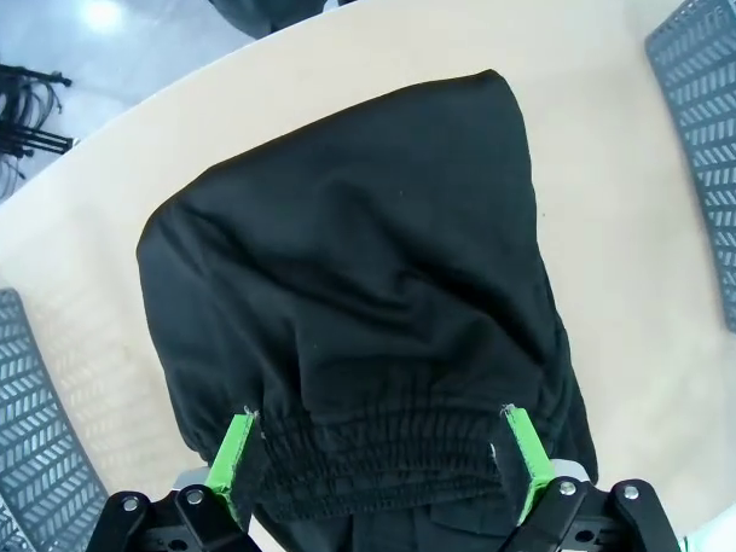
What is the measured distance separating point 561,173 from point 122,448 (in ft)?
1.461

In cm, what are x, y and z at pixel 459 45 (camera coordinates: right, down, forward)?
(6.8, -17.3, 29.2)

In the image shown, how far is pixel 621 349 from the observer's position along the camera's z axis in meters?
0.307

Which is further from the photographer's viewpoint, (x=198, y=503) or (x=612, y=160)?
(x=612, y=160)

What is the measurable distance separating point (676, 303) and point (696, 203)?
0.286ft

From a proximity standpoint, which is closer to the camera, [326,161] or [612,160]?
[326,161]

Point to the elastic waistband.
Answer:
[371, 448]

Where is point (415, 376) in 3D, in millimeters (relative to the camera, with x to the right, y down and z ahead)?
(19, 39, 168)

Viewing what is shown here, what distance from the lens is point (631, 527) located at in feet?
0.245

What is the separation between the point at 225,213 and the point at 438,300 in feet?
0.297

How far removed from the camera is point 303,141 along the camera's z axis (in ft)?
0.548

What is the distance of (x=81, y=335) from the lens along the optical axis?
0.334 m

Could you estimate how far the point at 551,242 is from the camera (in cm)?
30.2

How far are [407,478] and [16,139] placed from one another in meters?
1.696

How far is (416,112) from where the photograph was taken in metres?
0.163

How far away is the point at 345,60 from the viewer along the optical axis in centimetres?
29.8

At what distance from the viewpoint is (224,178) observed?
172mm

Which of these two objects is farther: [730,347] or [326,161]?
[730,347]
